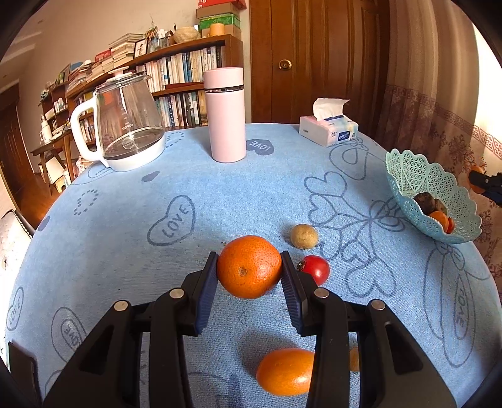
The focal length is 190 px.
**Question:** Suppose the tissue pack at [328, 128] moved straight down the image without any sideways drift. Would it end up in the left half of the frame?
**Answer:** No

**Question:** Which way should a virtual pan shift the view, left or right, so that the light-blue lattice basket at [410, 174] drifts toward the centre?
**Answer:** Right

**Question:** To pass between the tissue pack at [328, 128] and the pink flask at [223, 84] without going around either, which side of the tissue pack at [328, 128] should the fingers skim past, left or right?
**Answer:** Left

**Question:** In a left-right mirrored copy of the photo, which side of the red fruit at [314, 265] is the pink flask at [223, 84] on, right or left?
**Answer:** Right

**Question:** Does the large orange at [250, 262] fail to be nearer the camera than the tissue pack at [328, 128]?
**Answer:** No

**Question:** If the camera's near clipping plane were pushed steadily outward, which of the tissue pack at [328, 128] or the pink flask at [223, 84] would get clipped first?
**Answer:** The pink flask

